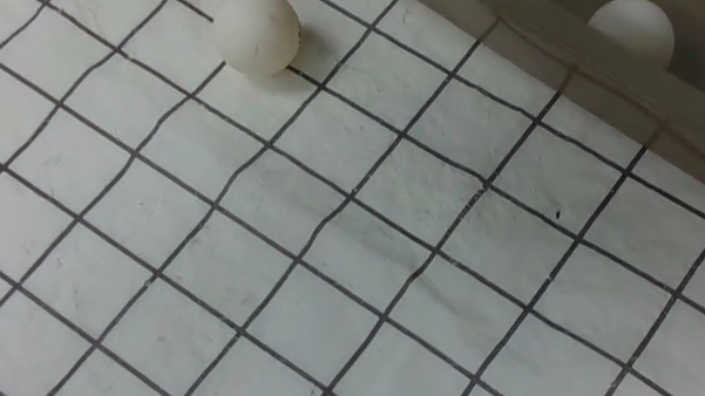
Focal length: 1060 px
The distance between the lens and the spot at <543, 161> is 47.5 cm.
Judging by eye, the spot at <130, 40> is 53.2 cm from the camera.
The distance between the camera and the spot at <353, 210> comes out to 47.5 cm.
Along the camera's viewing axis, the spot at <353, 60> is 51.2 cm out.
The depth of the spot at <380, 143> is 48.9 cm.
